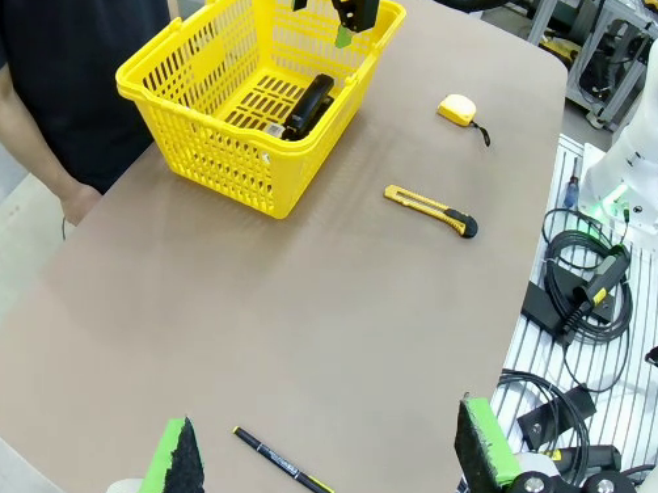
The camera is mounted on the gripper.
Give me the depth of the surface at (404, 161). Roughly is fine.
72 centimetres
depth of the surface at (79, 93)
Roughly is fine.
64 centimetres
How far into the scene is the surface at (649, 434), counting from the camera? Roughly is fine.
68 centimetres
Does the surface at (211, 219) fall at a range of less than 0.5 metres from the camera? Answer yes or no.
no
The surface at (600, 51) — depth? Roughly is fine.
219 centimetres
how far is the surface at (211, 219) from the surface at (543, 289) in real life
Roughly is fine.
59 centimetres
